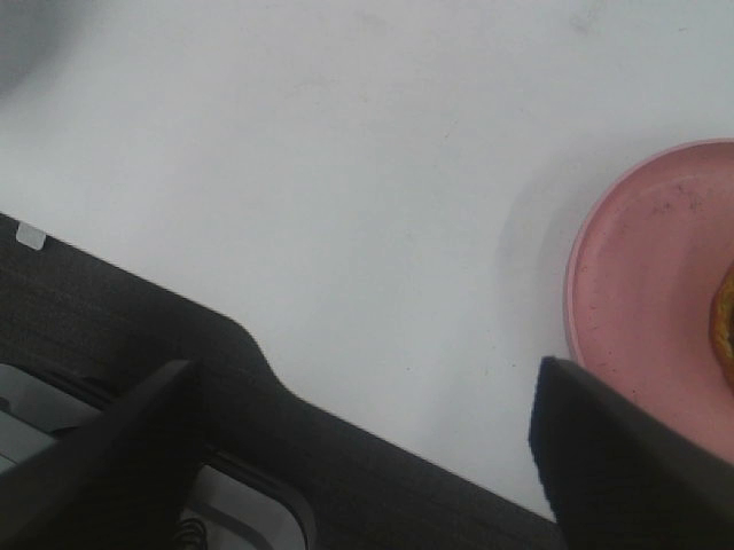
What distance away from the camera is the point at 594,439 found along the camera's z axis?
9.4cm

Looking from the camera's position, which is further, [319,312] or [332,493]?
[332,493]

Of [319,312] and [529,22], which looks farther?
[529,22]

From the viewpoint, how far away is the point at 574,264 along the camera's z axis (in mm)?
320

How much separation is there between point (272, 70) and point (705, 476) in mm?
366

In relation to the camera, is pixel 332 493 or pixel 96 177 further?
pixel 332 493

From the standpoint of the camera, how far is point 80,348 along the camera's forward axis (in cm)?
106.9

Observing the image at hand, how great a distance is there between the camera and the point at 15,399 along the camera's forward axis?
742 mm

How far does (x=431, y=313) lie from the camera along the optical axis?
343 mm

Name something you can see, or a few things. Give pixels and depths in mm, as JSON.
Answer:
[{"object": "burger", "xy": [725, 325], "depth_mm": 305}]

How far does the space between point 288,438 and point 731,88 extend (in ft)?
2.790

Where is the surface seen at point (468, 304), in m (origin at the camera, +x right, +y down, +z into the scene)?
(0.061, 0.031, 0.344)

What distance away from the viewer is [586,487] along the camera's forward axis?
0.321ft

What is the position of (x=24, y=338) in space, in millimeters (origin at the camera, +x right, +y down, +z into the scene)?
(-640, 162, 1081)

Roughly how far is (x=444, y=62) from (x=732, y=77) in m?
0.189

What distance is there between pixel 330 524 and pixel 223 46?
2.720ft

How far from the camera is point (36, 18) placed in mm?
406

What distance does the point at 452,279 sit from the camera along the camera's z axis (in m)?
0.349
